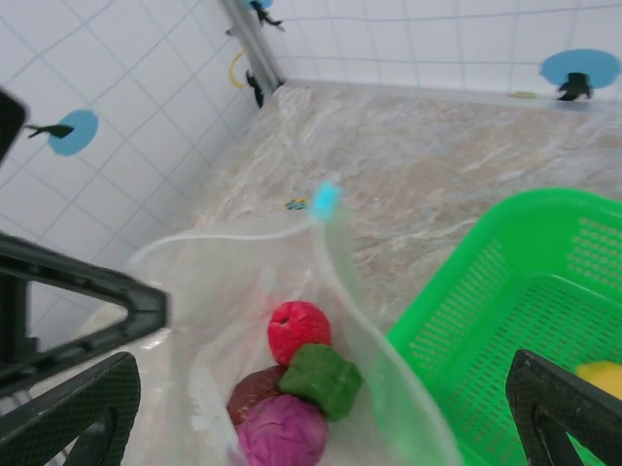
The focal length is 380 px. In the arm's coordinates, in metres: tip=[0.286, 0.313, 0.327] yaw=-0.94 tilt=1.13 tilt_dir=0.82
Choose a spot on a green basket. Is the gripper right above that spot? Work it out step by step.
Green basket: pixel (532, 281)
Spot straight below the gripper: below the image
Gap right in the image ≈ 0.112 m
Gap up in the image ≈ 0.166 m
Image right, in the arm's axes = (cos(yaw), sin(yaw)) = (cos(-0.94), sin(-0.94)) = (0.590, -0.808)
Image up, in the arm's axes = (-sin(yaw), cos(yaw)) = (0.808, 0.590)
Move = gap right · image right + gap up · image up = 0.112 · (0.590, -0.808) + 0.166 · (0.808, 0.590) = (0.200, 0.007) m
Goal = tip + move = (0.286, 0.313) + (0.200, 0.007) = (0.486, 0.320) m
Length of the move = √(0.200² + 0.007²) = 0.200 m
Lined up (within 0.02 m)? 0.200 ≥ 0.02, so no
